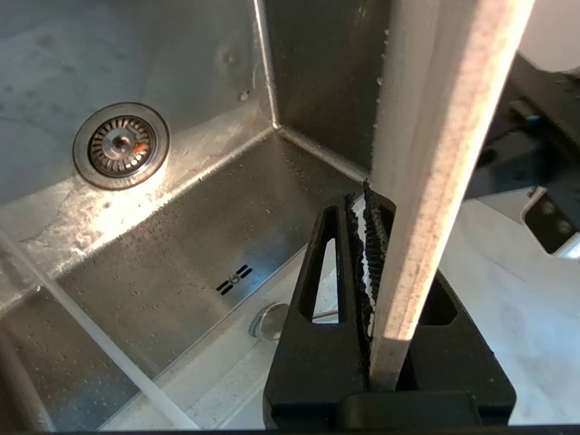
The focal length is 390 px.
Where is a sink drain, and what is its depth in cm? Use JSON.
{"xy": [122, 136], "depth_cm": 46.8}
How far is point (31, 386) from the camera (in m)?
0.413
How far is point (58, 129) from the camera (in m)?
0.410
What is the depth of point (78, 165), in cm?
44.5
